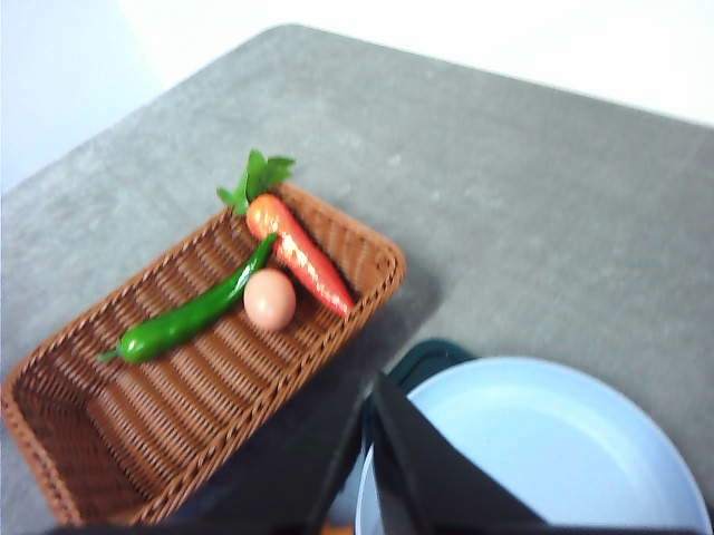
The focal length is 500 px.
> Can you tell how far the point at (585, 376) is from the camera?
About 34.0 cm
> Is it more than 47 cm from the camera to the point at (187, 469)?
No
> How much further from the lens than the point at (63, 378) is the point at (170, 217)?
About 17.3 cm
> Could you estimate how far the point at (409, 138) is from the camera?
About 60.2 cm
> depth from camera for the point at (610, 38)
About 53.8 cm
> camera to the point at (282, 139) distance pls
About 65.0 cm
